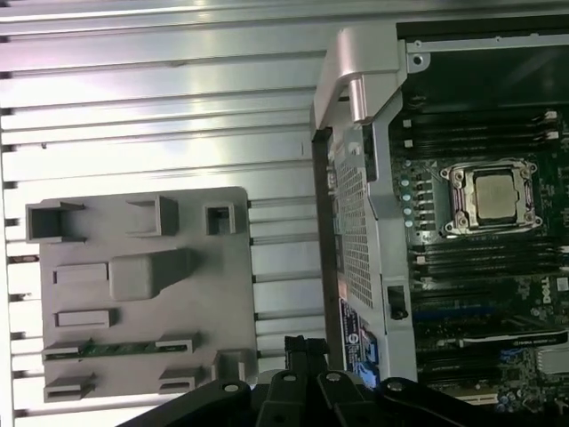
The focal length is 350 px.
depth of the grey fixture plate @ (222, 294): 0.366 m.
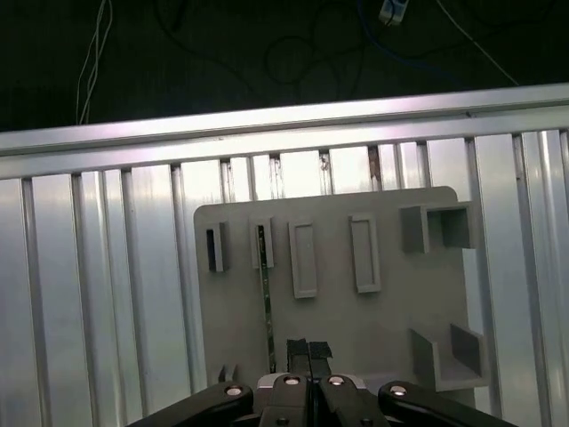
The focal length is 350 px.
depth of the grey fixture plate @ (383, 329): 0.272 m.
